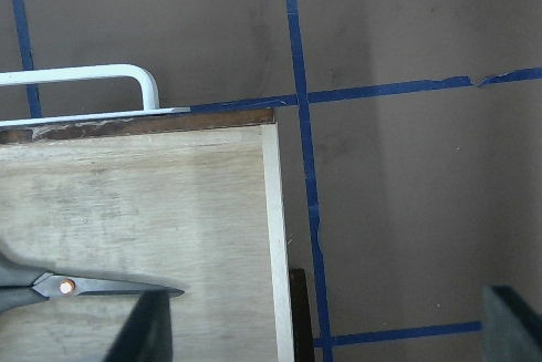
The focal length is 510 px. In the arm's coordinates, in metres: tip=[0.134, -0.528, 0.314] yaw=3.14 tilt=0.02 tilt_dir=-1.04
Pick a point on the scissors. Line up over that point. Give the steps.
Scissors: pixel (40, 292)
Spot straight below the gripper: (302, 147)
Error right in the picture ≈ -0.184 m
Error up in the picture ≈ -0.078 m
Picture right, in the arm's axes = (cos(yaw), sin(yaw)) = (cos(3.14), sin(3.14)) = (-1.000, 0.002)
Picture up, in the arm's axes = (-sin(yaw), cos(yaw)) = (-0.002, -1.000)
Move = error right × picture right + error up × picture up = -0.184 × (-1.000, 0.002) + (-0.078) × (-0.002, -1.000) = (0.184, 0.078) m
Target = tip + move = (0.134, -0.528) + (0.184, 0.078) = (0.318, -0.450) m
Length of the move = √(0.184² + 0.078²) = 0.200 m
Lined up to begin with (within 0.02 m)? 0.200 ≥ 0.02, so no
